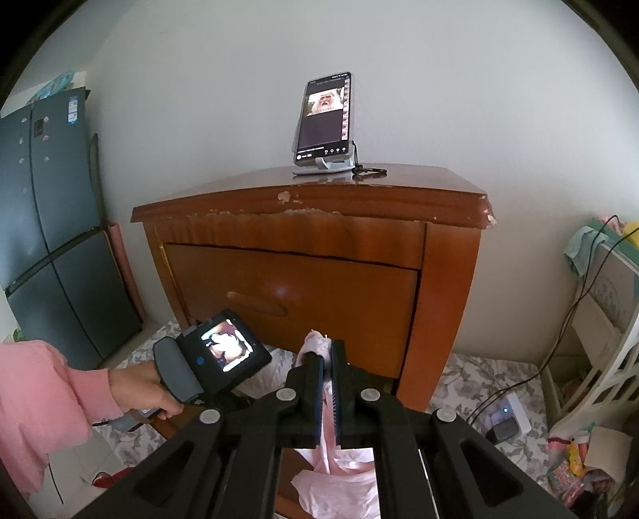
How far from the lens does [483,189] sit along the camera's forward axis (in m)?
0.424

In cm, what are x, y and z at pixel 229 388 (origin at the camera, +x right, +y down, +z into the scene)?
(-7.8, 8.9, 17.8)

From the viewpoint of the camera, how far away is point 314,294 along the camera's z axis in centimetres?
25.0

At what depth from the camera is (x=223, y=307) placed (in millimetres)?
328

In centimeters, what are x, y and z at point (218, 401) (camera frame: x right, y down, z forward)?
(-8.5, 9.6, 16.7)

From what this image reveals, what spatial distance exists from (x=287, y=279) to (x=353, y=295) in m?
0.071

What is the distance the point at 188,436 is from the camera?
2.01 inches

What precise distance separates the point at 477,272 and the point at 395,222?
1.503 ft

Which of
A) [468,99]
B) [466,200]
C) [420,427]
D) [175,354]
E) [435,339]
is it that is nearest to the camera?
[420,427]

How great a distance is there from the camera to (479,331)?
0.572m

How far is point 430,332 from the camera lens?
211 mm

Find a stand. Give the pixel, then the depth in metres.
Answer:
[325, 169], 0.276 metres

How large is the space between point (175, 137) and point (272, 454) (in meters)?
0.977

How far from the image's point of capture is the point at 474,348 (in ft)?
1.966

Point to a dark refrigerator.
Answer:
(52, 223)

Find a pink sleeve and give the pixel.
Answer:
(44, 399)

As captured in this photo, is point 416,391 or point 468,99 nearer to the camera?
point 416,391

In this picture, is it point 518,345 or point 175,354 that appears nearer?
point 175,354

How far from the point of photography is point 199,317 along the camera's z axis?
14.86 inches

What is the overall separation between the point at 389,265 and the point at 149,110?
1.112 metres

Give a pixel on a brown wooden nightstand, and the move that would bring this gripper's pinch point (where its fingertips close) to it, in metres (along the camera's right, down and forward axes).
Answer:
(320, 288), offset (-0.005, -0.029, 0.114)
